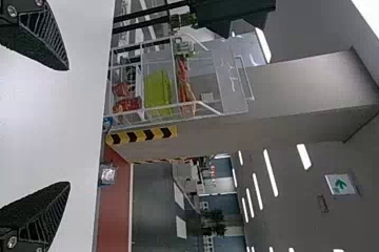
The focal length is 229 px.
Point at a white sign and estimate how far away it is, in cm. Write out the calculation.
Location: (340, 185)
Edge pixels: (341, 174), (341, 194)
Apparent size = 194 - 174 = 20 px
True size ≈ 23.0 cm
Distance = focal length · true size / apparent size = 229 · 23.0 / 20 = 263.4 cm
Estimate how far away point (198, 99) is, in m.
2.51
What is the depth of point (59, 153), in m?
0.45
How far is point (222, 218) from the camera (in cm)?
1331.4
